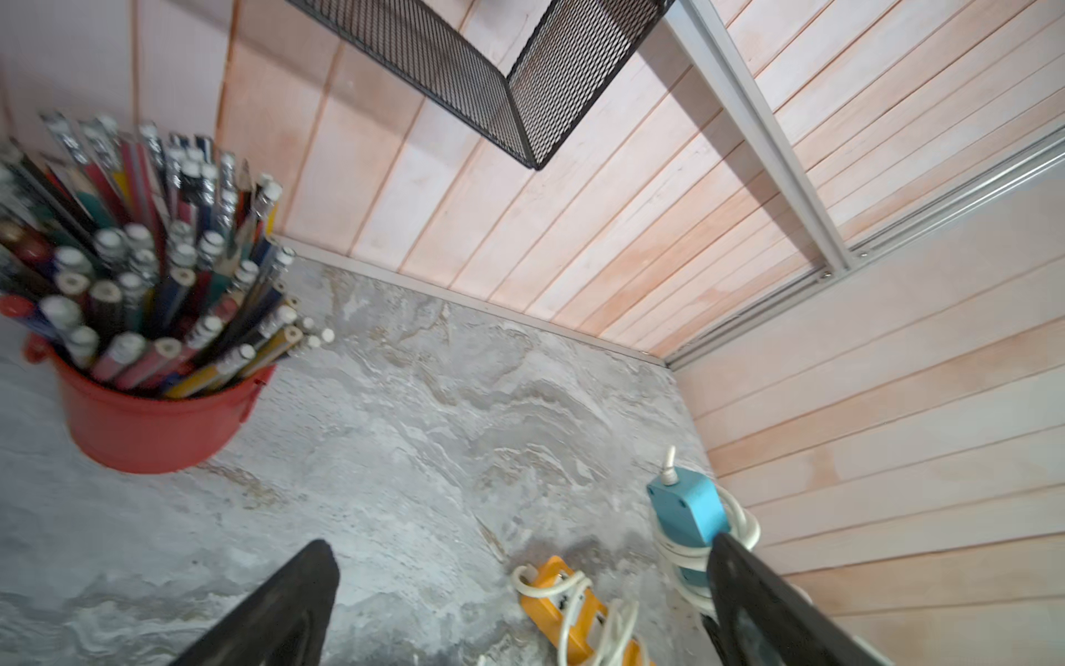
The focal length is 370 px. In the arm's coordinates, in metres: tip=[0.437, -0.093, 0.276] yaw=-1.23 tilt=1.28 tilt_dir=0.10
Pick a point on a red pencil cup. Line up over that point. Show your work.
Red pencil cup: at (142, 435)
Going straight down, the gripper lands at: (282, 640)
Offset right in the image ~ -0.114 m
Offset up in the image ~ 0.073 m
Image right, in the arm's axes = (cos(yaw), sin(yaw)) = (cos(-1.23), sin(-1.23)) = (0.334, -0.942)
Image up, in the arm's axes = (-sin(yaw), cos(yaw)) = (0.942, 0.334)
Move = offset right * image right + offset up * image up = -0.114 * (0.334, -0.942) + 0.073 * (0.942, 0.334) = (0.031, 0.132) m
Target = tip + move = (0.437, -0.093) + (0.031, 0.132) = (0.468, 0.039) m
Distance to move = sqrt(0.031**2 + 0.132**2) = 0.136 m
Lined up to begin with (within 0.02 m)? 0.136 >= 0.02, so no
